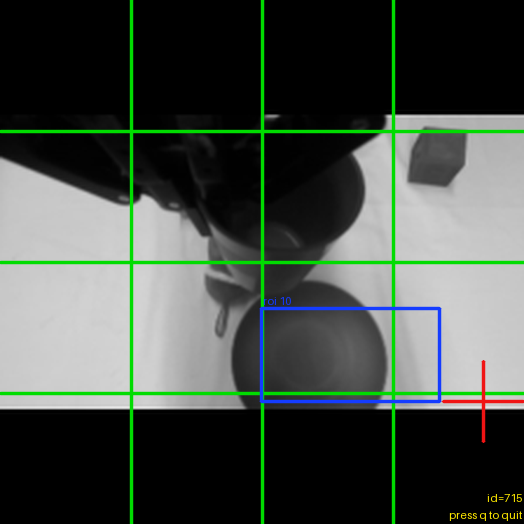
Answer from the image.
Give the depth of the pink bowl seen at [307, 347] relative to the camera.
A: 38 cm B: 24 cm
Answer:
A
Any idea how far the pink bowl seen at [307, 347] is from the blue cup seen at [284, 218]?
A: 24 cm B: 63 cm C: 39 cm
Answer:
A
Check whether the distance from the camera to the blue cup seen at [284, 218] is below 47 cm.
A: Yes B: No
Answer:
A
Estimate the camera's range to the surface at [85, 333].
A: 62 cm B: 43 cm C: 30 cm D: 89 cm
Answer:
B
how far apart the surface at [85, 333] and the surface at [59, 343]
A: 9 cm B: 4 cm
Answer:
B
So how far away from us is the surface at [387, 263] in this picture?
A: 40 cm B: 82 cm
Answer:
A
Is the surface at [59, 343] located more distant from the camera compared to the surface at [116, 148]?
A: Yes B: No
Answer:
A
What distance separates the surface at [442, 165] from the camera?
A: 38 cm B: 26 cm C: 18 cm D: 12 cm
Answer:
A
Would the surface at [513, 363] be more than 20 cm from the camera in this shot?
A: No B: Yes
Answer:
B
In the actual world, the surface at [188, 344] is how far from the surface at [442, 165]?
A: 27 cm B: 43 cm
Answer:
B
